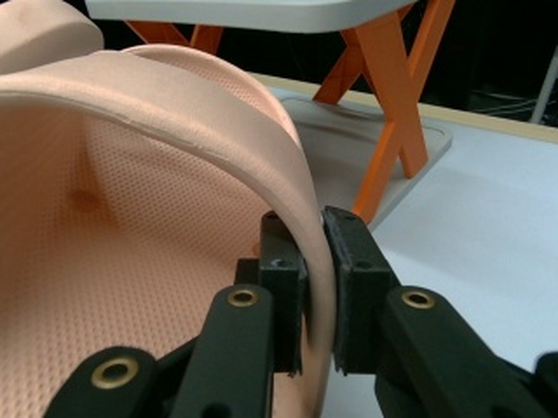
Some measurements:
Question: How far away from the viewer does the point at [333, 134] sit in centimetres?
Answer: around 43.5 centimeters

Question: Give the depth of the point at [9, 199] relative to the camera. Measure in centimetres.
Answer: around 11.4 centimeters

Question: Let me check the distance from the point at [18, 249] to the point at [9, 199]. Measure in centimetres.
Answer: around 2.2 centimeters

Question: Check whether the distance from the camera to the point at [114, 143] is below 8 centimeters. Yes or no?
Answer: no

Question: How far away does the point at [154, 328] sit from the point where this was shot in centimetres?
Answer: around 14.1 centimeters

